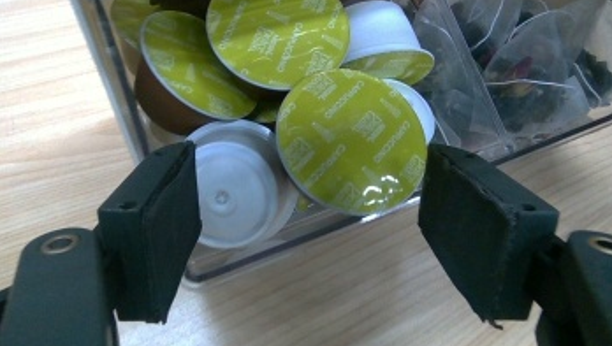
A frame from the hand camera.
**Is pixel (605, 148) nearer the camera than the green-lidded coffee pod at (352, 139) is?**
no

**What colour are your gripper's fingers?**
Your gripper's fingers are black.

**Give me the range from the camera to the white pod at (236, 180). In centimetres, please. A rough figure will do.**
about 13 centimetres

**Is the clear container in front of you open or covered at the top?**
The clear container is open at the top.

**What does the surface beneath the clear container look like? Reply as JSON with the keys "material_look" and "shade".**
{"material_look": "wood grain", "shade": "light"}

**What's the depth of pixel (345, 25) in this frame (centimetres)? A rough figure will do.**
about 15 centimetres

